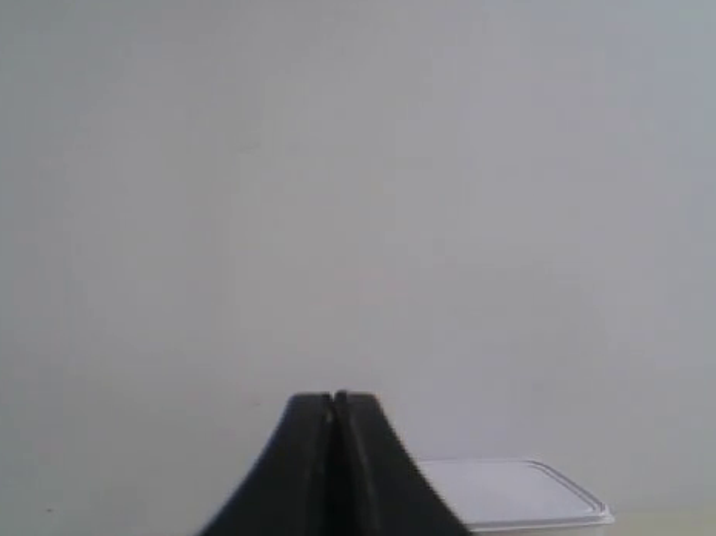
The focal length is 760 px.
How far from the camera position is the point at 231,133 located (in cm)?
63.4

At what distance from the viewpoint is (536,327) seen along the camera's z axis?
2.482 ft

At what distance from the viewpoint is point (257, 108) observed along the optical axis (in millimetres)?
638

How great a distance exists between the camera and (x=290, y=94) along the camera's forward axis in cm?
64.4

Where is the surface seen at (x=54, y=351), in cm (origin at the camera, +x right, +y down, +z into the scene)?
(-25.0, 6.9, 62.2)

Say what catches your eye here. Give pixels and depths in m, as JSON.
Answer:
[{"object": "container", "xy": [525, 516], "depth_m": 0.651}]

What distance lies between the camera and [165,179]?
0.624 meters

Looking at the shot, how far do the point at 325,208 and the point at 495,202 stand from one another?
0.166m

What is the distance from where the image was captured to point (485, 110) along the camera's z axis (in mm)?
701

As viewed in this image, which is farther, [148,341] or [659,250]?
[659,250]

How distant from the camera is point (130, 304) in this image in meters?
0.633

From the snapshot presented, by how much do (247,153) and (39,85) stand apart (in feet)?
0.560

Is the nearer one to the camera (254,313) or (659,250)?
(254,313)

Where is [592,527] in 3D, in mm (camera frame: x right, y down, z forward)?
(199, 221, 665)

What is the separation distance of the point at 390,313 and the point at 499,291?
112 millimetres

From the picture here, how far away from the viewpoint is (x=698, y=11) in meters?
0.743

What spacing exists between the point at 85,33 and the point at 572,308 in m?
0.513
